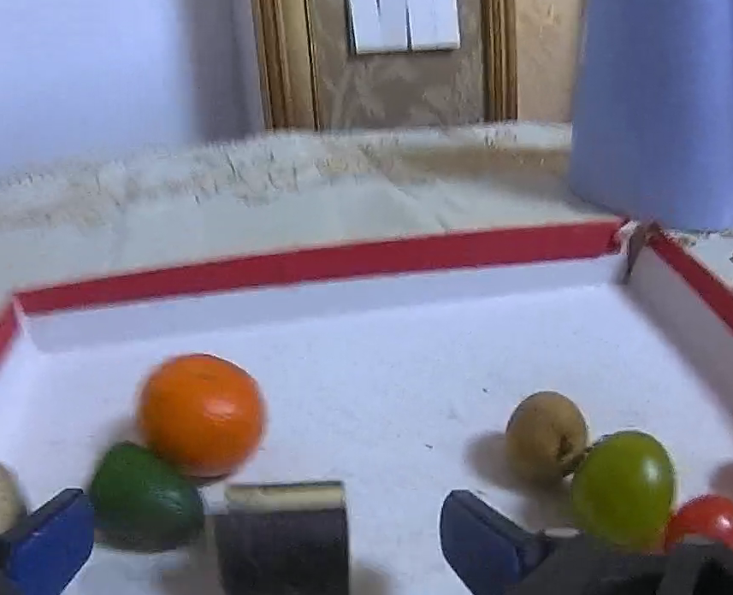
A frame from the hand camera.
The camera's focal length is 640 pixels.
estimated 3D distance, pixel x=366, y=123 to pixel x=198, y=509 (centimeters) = 77.4
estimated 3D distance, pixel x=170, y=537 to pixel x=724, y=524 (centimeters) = 16.2
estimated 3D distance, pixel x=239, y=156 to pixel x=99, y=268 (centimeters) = 22.6
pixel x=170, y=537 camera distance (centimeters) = 17.3
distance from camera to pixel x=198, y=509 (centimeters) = 17.8
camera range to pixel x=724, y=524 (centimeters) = 15.2
